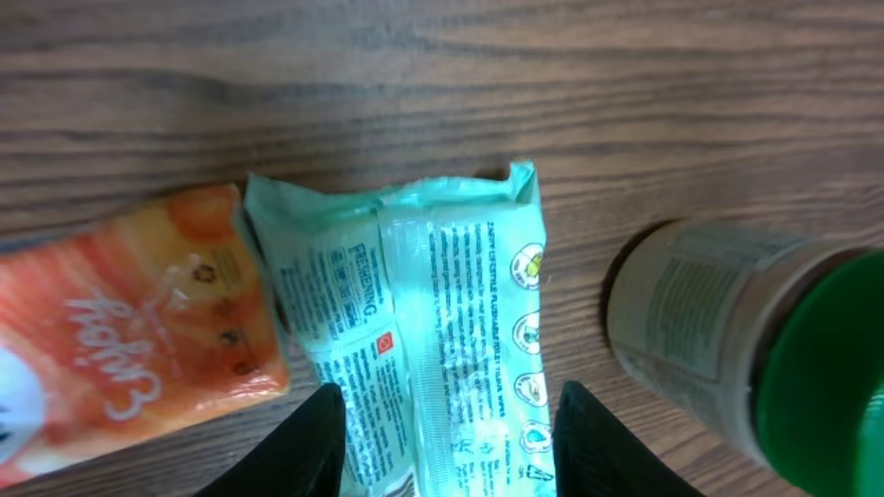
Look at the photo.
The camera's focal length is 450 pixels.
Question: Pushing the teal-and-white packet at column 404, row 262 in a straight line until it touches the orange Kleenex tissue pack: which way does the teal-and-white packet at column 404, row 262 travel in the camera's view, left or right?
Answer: left

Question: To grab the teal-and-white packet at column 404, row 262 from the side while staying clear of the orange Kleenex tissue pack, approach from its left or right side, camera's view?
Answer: right

